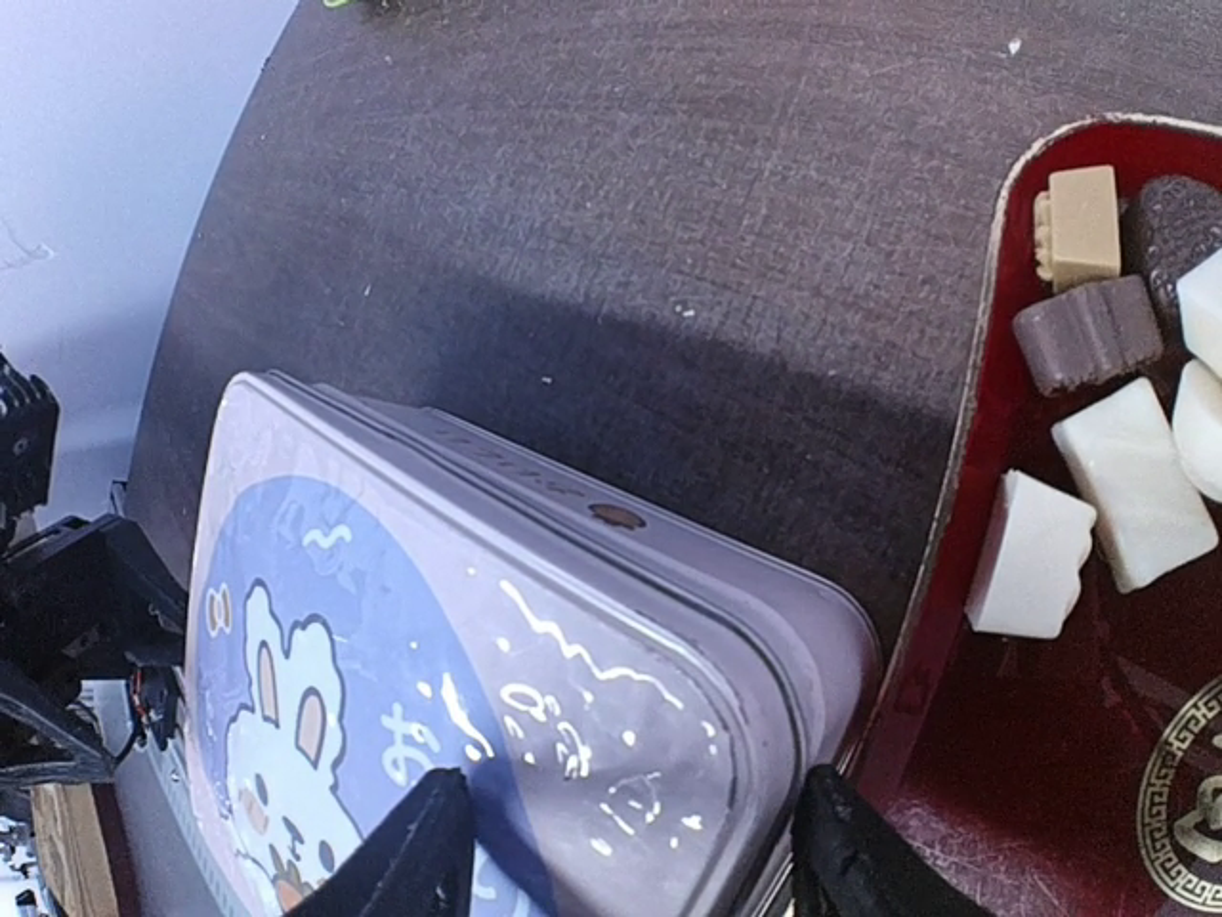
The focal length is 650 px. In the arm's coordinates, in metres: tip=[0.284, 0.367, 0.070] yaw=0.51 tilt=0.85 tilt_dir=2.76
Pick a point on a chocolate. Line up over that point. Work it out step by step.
Chocolate: at (1089, 335)
Where the gripper would land: (631, 801)
Offset right in the image ≈ 0.075 m
Offset up in the image ≈ 0.071 m
Image right, in the arm's axes = (cos(yaw), sin(yaw)) = (cos(0.51), sin(0.51)) = (0.873, 0.488)
Image up, in the arm's axes = (-sin(yaw), cos(yaw)) = (-0.488, 0.873)
Move = offset right × image right + offset up × image up = 0.075 × (0.873, 0.488) + 0.071 × (-0.488, 0.873) = (0.031, 0.099) m
Goal = tip + move = (0.284, 0.367) + (0.031, 0.099) = (0.315, 0.466) m
Distance to move = √(0.031² + 0.099²) = 0.104 m
Already lined up (within 0.02 m)? 0.104 ≥ 0.02, so no
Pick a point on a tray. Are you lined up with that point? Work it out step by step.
Tray: at (1066, 759)
Where the gripper would land: (631, 801)
Offset right in the image ≈ 0.066 m
Offset up in the image ≈ -0.006 m, after correcting for the viewing angle (in raw pixels, the point is above the landing spot)
Image right, in the arm's axes = (cos(yaw), sin(yaw)) = (cos(0.51), sin(0.51)) = (0.873, 0.488)
Image up, in the arm's axes = (-sin(yaw), cos(yaw)) = (-0.488, 0.873)
Move = offset right × image right + offset up × image up = 0.066 × (0.873, 0.488) + (-0.006) × (-0.488, 0.873) = (0.061, 0.027) m
Goal = tip + move = (0.284, 0.367) + (0.061, 0.027) = (0.345, 0.394) m
Distance to move = √(0.061² + 0.027²) = 0.067 m
Lined up (within 0.02 m)? 0.067 ≥ 0.02, so no
